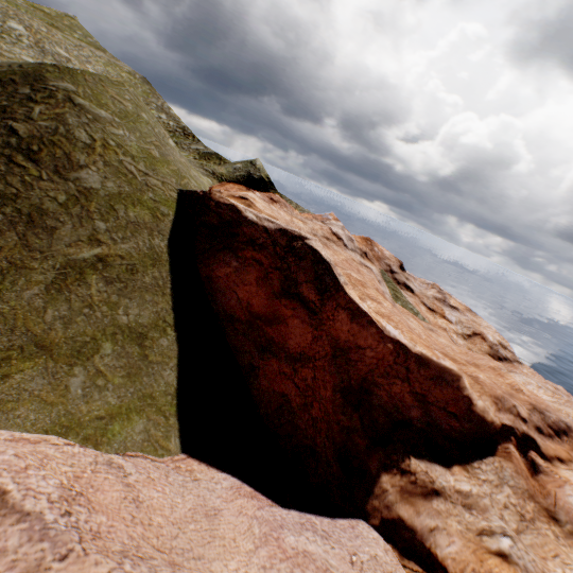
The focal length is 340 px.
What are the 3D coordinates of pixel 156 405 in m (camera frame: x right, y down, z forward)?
(-5.78, 5.31, 15.49)

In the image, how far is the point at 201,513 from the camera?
1277cm

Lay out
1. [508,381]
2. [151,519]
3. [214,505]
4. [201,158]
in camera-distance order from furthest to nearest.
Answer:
1. [201,158]
2. [508,381]
3. [214,505]
4. [151,519]

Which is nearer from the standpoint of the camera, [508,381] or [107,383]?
[107,383]

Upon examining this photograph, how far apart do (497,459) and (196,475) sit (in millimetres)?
17520

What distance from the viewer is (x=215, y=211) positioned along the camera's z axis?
21273mm

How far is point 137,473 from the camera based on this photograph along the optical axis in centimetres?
1301

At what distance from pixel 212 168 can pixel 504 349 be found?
38.2 metres

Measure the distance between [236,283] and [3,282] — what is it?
1043cm

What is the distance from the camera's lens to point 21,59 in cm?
3454

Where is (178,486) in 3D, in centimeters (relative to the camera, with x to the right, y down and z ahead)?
(-416, 776, 1354)

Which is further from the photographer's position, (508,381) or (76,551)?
(508,381)

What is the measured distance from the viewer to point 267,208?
25616 millimetres

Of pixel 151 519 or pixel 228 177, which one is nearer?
pixel 151 519

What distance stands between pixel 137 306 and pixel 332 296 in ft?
33.5

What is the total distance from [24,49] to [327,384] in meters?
47.3

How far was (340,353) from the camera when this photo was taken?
62.0ft

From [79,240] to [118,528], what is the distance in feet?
40.2

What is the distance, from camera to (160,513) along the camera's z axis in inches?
473

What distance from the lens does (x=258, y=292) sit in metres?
19.9

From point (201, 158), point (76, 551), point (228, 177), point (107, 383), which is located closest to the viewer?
point (76, 551)

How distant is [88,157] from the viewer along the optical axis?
18.5 m

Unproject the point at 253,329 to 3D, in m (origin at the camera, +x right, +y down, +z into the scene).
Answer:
(-1.93, 2.50, 20.13)
